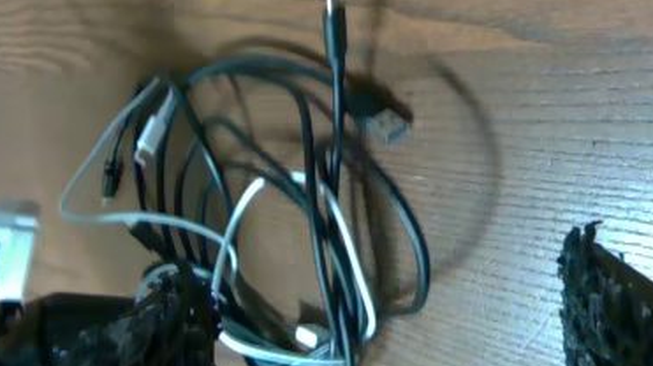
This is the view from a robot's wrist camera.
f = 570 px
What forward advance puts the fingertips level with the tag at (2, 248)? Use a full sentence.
Only counting the approach direction, the tag at (2, 248) is forward of the fingertip plane by 141mm.
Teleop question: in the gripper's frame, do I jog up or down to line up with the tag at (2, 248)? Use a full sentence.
In the gripper's frame, the vertical direction toward the tag at (2, 248) is down.
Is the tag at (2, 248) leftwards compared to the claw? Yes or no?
Yes.
